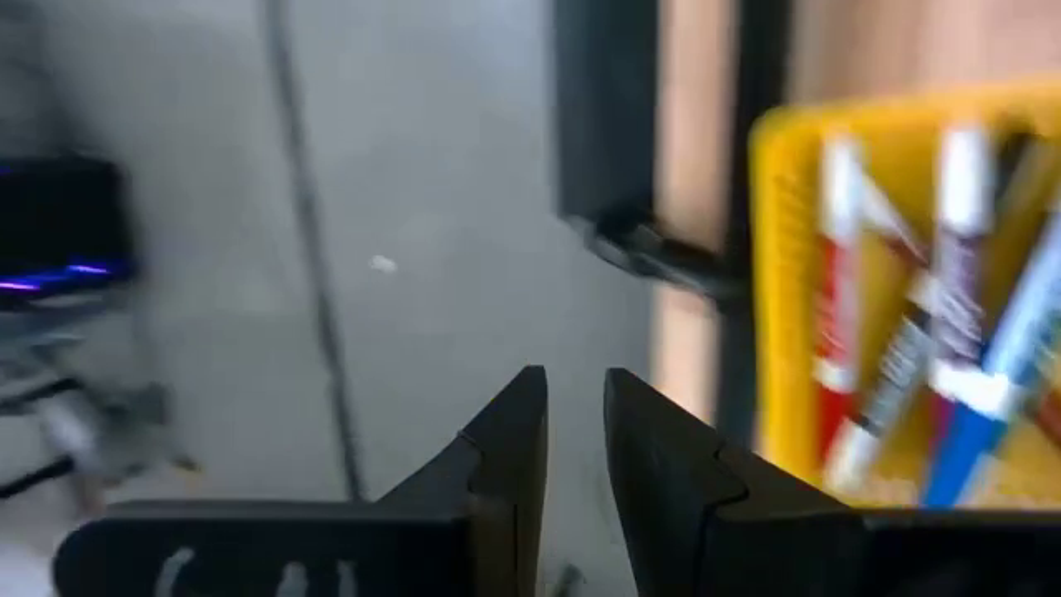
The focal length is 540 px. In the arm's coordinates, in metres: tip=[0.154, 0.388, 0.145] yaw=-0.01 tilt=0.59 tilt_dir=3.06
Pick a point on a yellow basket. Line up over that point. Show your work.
Yellow basket: at (897, 125)
Going straight down, the gripper lands at: (721, 285)
Offset right in the picture ≈ 0.044 m
Offset up in the picture ≈ 0.053 m
Picture right, in the arm's axes = (cos(yaw), sin(yaw)) = (cos(-0.01), sin(-0.01)) = (1.000, -0.010)
Picture up, in the arm's axes = (-sin(yaw), cos(yaw)) = (0.010, 1.000)
Move = offset right * picture right + offset up * picture up = 0.044 * (1.000, -0.010) + 0.053 * (0.010, 1.000) = (0.045, 0.053) m
Target = tip + move = (0.154, 0.388) + (0.045, 0.053) = (0.199, 0.441) m
Length of the move = sqrt(0.045^2 + 0.053^2) = 0.070 m
Lined up already (within 0.02 m)? 0.070 >= 0.02, so no
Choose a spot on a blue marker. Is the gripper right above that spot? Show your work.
Blue marker: at (997, 387)
Going straight down, the gripper lands at: (721, 285)
Offset right in the picture ≈ 0.082 m
Offset up in the picture ≈ -0.022 m
Picture right, in the arm's axes = (cos(yaw), sin(yaw)) = (cos(-0.01), sin(-0.01)) = (1.000, -0.010)
Picture up, in the arm's axes = (-sin(yaw), cos(yaw)) = (0.010, 1.000)
Move = offset right * picture right + offset up * picture up = 0.082 * (1.000, -0.010) + (-0.022) * (0.010, 1.000) = (0.082, -0.023) m
Target = tip + move = (0.154, 0.388) + (0.082, -0.023) = (0.236, 0.365) m
Length of the move = sqrt(0.082^2 + (-0.023)^2) = 0.085 m
Lined up (within 0.02 m)? 0.085 >= 0.02, so no
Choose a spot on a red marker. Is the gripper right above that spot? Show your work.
Red marker: at (841, 168)
Going straight down, the gripper lands at: (721, 285)
Offset right in the picture ≈ 0.033 m
Offset up in the picture ≈ 0.042 m
Picture right, in the arm's axes = (cos(yaw), sin(yaw)) = (cos(-0.01), sin(-0.01)) = (1.000, -0.010)
Picture up, in the arm's axes = (-sin(yaw), cos(yaw)) = (0.010, 1.000)
Move = offset right * picture right + offset up * picture up = 0.033 * (1.000, -0.010) + 0.042 * (0.010, 1.000) = (0.033, 0.042) m
Target = tip + move = (0.154, 0.388) + (0.033, 0.042) = (0.187, 0.430) m
Length of the move = sqrt(0.033^2 + 0.042^2) = 0.053 m
Lined up (within 0.02 m)? 0.053 >= 0.02, so no
